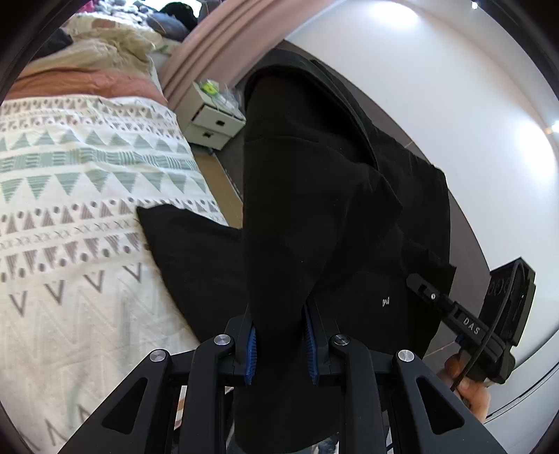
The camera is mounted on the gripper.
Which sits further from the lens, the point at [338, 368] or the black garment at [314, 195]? black garment at [314, 195]
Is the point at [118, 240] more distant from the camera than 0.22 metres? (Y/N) Y
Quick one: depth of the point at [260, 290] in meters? 0.098
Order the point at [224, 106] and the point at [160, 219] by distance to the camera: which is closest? point at [160, 219]
